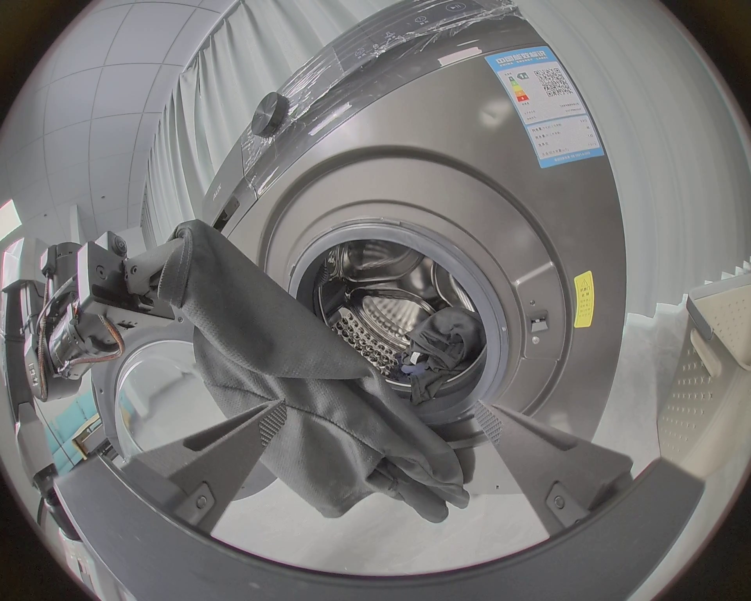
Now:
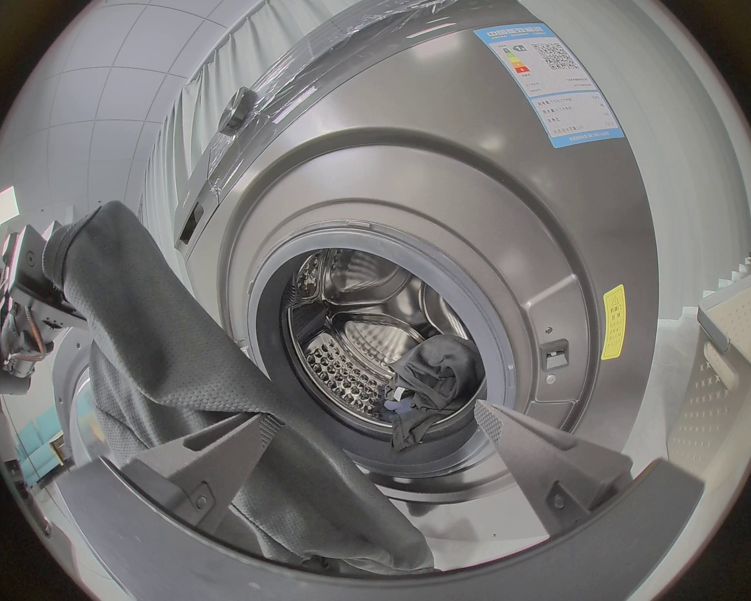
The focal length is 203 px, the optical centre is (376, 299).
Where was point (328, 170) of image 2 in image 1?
[363, 176]
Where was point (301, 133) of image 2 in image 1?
[337, 144]
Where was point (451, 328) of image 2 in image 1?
[460, 301]
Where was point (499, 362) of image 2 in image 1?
[495, 327]
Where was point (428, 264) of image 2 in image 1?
[443, 253]
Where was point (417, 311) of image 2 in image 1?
[429, 286]
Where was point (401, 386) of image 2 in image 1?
[417, 351]
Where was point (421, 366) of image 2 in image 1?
[433, 334]
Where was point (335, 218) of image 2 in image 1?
[370, 215]
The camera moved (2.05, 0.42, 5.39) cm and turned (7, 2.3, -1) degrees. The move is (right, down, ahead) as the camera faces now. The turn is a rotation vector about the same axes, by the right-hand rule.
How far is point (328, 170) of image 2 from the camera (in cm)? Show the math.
Same point in image 1: (363, 176)
Lens distortion: too large to triangulate
Estimated depth: about 14.9 cm
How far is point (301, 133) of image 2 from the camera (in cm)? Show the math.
Same point in image 1: (337, 144)
Lens distortion: too large to triangulate
Estimated depth: about 13.8 cm
